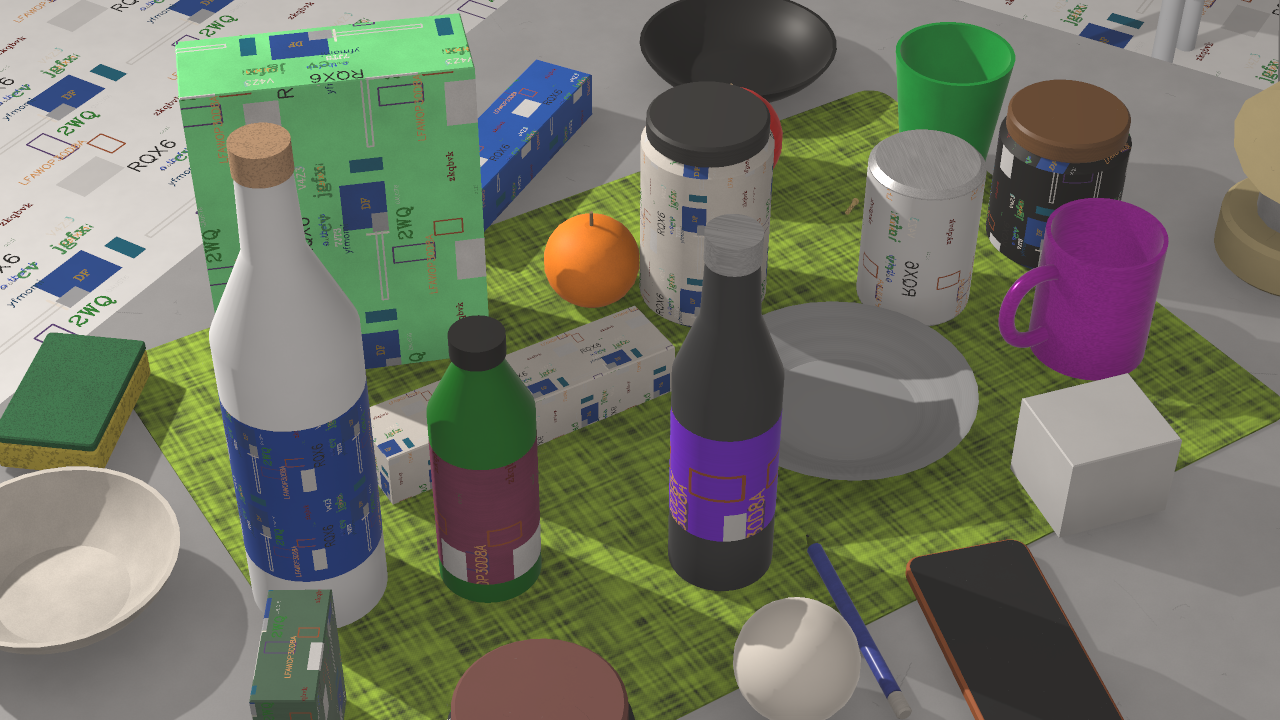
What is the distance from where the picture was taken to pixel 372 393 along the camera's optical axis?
50.28 inches

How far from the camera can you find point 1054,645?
3.646 feet

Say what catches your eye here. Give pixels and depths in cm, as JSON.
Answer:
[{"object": "plate", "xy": [867, 391], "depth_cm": 127.5}, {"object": "box", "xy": [355, 165], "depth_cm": 119.3}]

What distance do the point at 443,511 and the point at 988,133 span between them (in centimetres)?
51.8

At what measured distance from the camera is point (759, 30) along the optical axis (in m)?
1.58

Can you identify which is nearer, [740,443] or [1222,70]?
[740,443]

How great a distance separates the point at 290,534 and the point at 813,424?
343 mm

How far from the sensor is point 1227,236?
4.487ft

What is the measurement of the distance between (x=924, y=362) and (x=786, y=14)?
40.4 centimetres

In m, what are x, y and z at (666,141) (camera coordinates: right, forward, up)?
(0.016, 1.242, 0.133)

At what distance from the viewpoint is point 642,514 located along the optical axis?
1198mm

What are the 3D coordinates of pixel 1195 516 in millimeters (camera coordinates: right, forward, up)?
(327, 1201, -92)

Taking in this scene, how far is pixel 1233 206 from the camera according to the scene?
1376 mm

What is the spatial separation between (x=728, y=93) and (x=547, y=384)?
219mm

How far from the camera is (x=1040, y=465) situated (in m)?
1.19

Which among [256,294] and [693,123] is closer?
[256,294]

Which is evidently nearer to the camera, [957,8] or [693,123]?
[693,123]

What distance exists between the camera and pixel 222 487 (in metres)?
1.21
